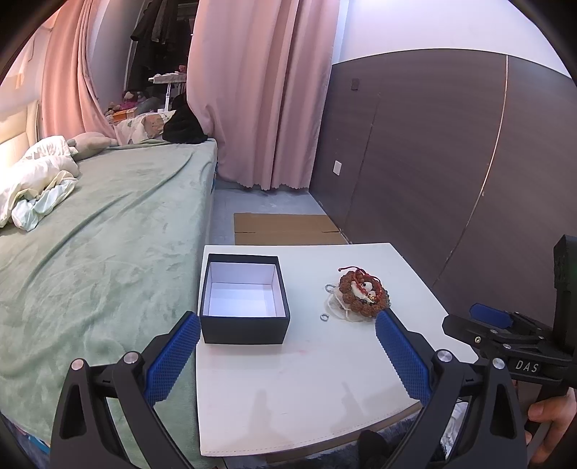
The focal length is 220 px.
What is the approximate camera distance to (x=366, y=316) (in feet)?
1.044

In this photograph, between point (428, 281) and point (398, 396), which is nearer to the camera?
point (398, 396)

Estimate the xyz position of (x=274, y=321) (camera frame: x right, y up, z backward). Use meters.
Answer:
(-0.015, -0.086, -0.244)

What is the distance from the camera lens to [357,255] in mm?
475

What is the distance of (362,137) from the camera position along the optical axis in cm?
113.9

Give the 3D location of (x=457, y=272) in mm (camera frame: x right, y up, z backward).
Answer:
(607, -89, -622)

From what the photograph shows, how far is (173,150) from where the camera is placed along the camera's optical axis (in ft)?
3.432

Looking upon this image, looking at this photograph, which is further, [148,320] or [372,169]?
[372,169]

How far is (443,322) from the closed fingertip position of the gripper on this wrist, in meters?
0.131

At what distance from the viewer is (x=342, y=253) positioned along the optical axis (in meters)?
0.472

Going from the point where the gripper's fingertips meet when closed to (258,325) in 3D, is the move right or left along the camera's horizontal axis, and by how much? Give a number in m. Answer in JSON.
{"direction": "left", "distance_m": 0.034}

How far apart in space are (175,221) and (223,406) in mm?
427

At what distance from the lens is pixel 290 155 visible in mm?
1661

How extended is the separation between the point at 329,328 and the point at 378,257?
24.3 cm

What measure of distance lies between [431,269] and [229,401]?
84.5 centimetres

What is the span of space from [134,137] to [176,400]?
1.846 metres

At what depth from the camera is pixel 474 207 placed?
54.4 cm

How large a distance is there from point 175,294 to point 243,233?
1000 mm

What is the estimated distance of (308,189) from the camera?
1.965 meters

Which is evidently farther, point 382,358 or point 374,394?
point 382,358

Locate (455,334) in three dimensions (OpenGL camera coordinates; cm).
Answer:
(13.1, -6.9, -12.8)

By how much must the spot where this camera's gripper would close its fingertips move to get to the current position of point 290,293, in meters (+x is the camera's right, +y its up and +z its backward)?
(0.004, -0.041, -0.229)

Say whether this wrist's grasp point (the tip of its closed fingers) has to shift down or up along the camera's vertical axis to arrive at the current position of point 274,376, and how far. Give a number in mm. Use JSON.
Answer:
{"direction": "down", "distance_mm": 122}

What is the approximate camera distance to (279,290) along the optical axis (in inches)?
11.66

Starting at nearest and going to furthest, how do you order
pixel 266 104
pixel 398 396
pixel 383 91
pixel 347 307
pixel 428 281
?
pixel 398 396 < pixel 347 307 < pixel 428 281 < pixel 383 91 < pixel 266 104

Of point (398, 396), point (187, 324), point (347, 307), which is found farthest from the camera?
point (347, 307)

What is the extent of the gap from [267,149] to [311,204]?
570 millimetres
